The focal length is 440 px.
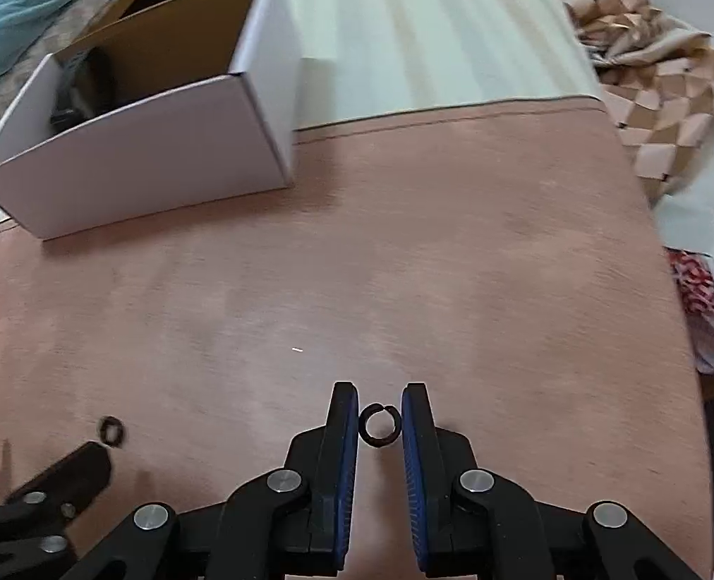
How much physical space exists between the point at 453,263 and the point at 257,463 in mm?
111

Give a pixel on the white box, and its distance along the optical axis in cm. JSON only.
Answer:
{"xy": [156, 159], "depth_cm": 18.1}

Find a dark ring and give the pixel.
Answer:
(380,425)

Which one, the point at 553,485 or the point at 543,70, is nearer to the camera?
the point at 553,485

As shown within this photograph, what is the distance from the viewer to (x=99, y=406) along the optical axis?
174 millimetres

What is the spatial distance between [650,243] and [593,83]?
118mm

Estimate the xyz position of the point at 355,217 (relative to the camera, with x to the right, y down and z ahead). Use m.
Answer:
(-0.001, -0.032, 0.194)

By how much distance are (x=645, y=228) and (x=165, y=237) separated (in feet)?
0.774

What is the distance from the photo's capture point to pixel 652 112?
0.500 meters

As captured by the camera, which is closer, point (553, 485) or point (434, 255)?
point (553, 485)

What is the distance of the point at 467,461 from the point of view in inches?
3.29

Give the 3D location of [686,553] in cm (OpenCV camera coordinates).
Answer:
(12.3, 10.1, 10.6)

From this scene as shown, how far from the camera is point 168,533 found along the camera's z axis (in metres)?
0.059

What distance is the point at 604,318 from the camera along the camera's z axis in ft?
0.506

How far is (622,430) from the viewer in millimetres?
134

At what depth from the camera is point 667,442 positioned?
0.128 metres

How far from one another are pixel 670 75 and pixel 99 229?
2.424 ft

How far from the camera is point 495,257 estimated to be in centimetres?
17.4

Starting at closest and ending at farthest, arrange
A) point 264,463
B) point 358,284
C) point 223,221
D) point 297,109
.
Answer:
point 264,463, point 358,284, point 223,221, point 297,109
